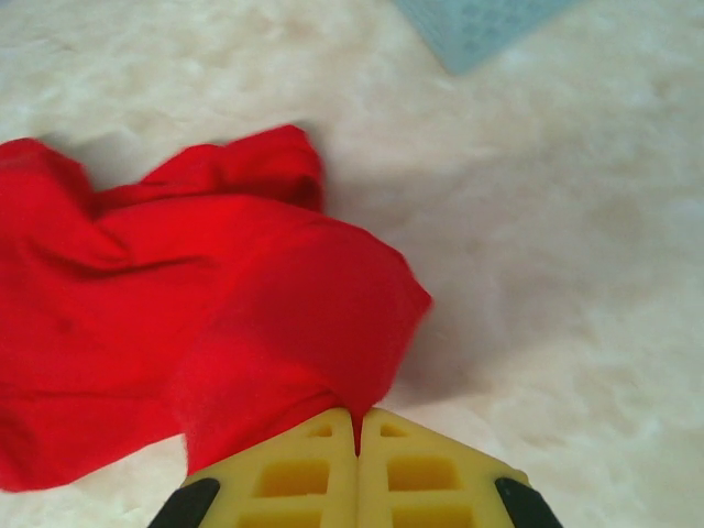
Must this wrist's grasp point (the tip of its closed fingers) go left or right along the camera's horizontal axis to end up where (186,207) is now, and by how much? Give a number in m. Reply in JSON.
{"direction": "left", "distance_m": 0.114}

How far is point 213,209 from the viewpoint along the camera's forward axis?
0.953ft

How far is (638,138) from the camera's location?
0.844 ft

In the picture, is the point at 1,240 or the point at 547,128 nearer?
the point at 547,128

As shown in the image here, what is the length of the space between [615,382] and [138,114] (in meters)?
0.426

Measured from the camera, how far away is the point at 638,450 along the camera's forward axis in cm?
21.8

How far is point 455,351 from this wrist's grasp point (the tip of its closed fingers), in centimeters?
17.5

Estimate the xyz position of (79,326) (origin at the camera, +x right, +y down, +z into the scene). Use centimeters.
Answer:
(-19.3, 4.1, 30.4)

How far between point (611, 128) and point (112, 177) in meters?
0.391

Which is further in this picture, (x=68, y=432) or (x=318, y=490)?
(x=68, y=432)

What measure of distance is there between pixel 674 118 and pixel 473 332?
174mm

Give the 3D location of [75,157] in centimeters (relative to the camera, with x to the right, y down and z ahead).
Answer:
(-26.1, -10.5, 40.4)

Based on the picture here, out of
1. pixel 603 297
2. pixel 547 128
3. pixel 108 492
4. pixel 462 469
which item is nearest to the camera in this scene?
pixel 462 469

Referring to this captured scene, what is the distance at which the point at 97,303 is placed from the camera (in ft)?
0.976

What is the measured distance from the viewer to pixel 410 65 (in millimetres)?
318

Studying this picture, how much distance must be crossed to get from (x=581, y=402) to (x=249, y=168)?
0.255m

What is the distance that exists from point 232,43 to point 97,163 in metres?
0.164

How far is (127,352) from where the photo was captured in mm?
296

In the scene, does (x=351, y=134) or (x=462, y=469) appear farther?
(x=351, y=134)

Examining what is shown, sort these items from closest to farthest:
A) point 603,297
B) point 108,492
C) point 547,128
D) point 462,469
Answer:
point 462,469
point 603,297
point 547,128
point 108,492

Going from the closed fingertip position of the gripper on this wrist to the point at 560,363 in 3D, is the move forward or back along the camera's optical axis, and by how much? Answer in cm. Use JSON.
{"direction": "forward", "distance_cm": 14.5}

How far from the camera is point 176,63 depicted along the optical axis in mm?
396

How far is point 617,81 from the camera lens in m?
0.269

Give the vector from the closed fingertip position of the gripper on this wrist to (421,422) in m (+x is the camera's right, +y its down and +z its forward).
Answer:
(0.040, 0.055, 0.159)

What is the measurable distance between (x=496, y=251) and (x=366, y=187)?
9.9 cm

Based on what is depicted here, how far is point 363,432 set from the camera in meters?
0.079

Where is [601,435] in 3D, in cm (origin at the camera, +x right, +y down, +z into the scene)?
(13.0, 8.7, 22.4)
